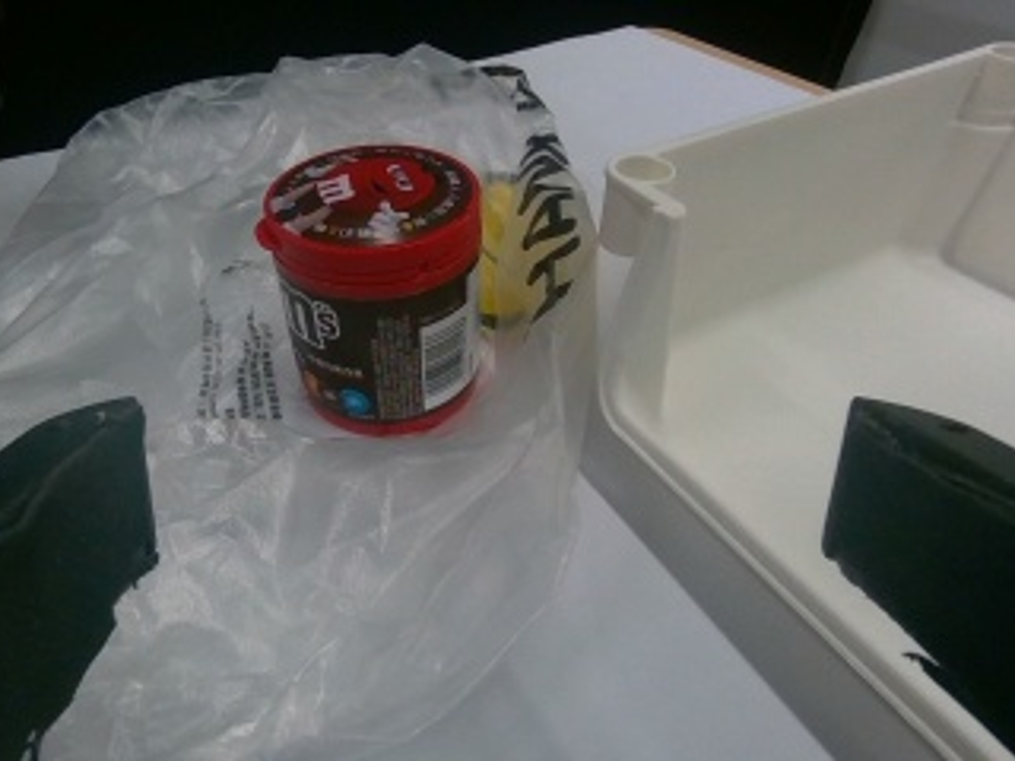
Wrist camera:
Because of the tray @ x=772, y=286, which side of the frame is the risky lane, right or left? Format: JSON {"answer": "right"}
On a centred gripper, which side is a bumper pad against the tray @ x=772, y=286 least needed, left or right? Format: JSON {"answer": "left"}
